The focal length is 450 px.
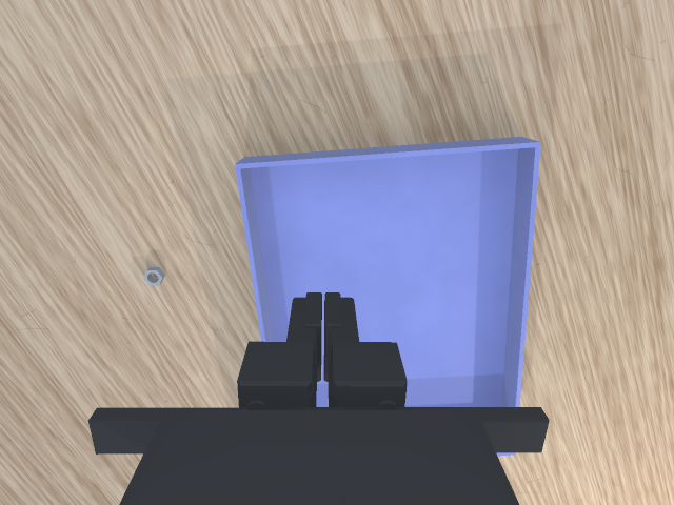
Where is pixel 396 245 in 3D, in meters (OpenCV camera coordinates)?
(0.045, -0.005, 0.339)

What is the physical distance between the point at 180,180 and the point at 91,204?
7.1cm

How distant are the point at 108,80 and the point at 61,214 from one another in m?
0.106

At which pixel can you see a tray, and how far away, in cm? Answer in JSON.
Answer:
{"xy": [404, 256], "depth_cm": 34.2}

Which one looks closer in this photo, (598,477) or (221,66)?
(221,66)

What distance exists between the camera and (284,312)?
360 mm

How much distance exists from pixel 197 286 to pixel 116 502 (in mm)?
250

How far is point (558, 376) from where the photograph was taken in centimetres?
38.1

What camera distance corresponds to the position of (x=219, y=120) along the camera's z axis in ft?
1.024

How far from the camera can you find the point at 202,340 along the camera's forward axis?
14.67 inches

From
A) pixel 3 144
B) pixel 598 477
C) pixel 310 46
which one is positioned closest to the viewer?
pixel 310 46

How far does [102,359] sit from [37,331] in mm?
56

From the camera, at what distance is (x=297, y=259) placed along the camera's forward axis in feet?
1.128

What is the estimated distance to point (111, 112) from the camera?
311 millimetres

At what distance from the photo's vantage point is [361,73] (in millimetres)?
301

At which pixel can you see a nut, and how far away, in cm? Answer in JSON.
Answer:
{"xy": [151, 279], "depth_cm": 35.1}

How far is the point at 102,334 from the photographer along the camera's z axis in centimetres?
37.2

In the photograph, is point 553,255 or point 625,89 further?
point 553,255

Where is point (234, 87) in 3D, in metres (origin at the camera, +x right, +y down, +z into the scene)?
(-0.069, -0.111, 0.305)
